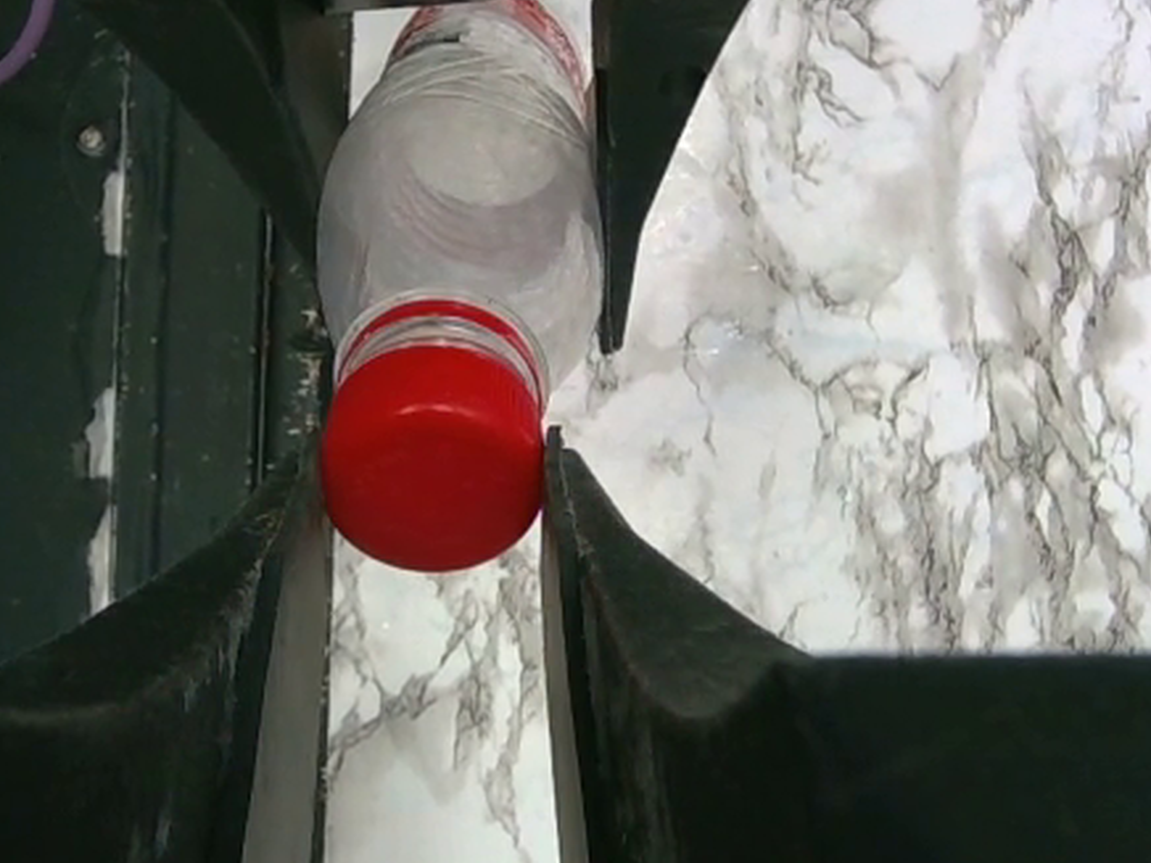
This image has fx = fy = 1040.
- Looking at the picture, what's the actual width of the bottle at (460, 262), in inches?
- 2.0 inches
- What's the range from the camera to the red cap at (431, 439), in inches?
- 5.2 inches
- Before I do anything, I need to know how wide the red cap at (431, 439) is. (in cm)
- 2.9 centimetres
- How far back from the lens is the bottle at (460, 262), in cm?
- 17.0 centimetres
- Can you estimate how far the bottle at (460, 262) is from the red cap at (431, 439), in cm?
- 4.5 centimetres
